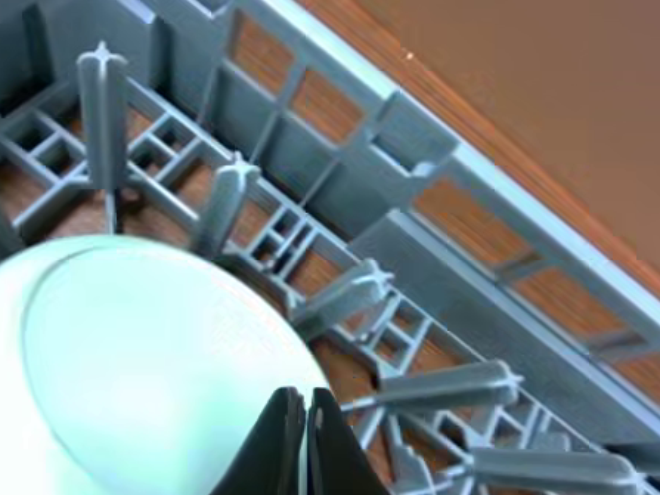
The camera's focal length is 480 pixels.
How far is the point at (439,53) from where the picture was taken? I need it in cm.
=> Maybe 33.1 centimeters.
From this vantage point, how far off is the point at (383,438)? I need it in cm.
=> It's roughly 21.5 centimeters from the lens.
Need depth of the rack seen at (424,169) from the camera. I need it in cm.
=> It's 18.3 centimeters away.
